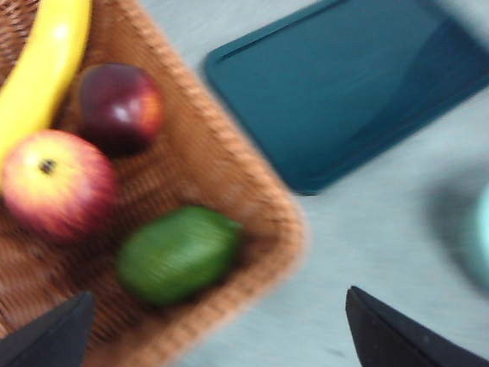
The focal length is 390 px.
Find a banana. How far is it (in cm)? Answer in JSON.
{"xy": [27, 90], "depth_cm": 29.6}
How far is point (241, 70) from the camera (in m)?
0.370
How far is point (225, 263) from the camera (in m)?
0.259
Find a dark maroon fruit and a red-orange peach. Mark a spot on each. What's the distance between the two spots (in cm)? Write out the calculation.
Dark maroon fruit: pixel (119, 105), depth: about 28.0 cm
Red-orange peach: pixel (56, 182), depth: about 24.5 cm
Difference across the image: about 6.5 cm
Depth difference = 28.0 - 24.5 = 3.5 cm
Straight-line distance = sqrt(difference across the image^2 + depth difference^2) = sqrt(6.5^2 + 3.5^2) = 7.4 cm
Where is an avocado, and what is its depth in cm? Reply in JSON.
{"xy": [176, 254], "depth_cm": 24.4}
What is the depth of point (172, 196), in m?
0.318
